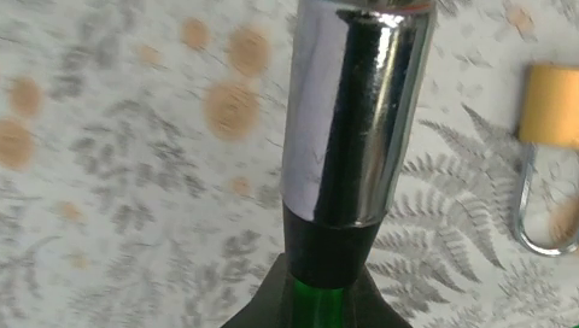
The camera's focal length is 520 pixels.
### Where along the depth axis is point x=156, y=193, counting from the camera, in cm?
38.3 cm

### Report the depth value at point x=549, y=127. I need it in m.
0.286 m

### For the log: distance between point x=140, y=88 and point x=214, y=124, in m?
0.058 m

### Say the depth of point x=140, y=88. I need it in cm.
37.0 cm

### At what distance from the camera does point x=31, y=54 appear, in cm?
38.8 cm

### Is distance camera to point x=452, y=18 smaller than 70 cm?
yes

